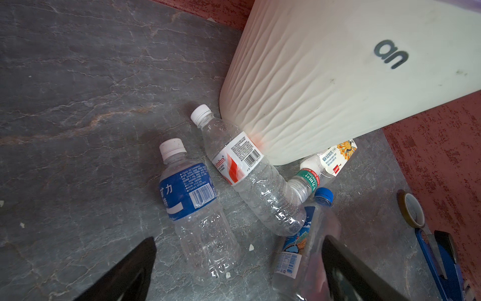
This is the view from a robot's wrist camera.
Q1. If a tool sits on the right side of the cap at (171, 146) in the camera's view and pushes it sideways, will the cap at (171, 146) move away from the gripper?
A1. yes

Q2. Is the gripper's horizontal pixel coordinate smaller or larger than the cap at (171, 146)'s, when x is measured from the left edge of the camera image?
A2. larger

